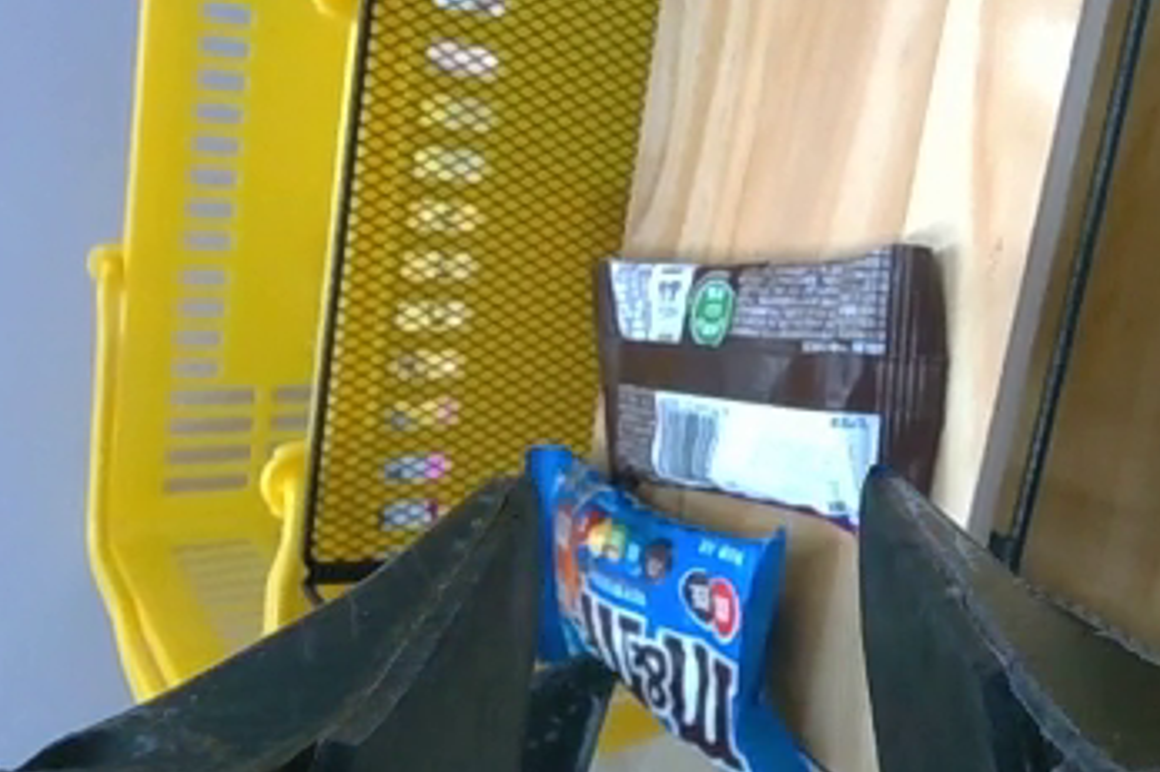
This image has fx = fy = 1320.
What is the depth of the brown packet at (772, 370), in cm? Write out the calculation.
Physical size: about 5.3 cm
Edge pixels: (768, 264), (779, 501)
Apparent size = sqrt((779 - 768)^2 + (501 - 264)^2) = 237 px
Depth = focal length * physical size / apparent size = 1320 * 5.3 / 237 = 29.5 cm
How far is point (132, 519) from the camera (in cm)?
64.6
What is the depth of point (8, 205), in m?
0.678
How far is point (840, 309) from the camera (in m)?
0.273
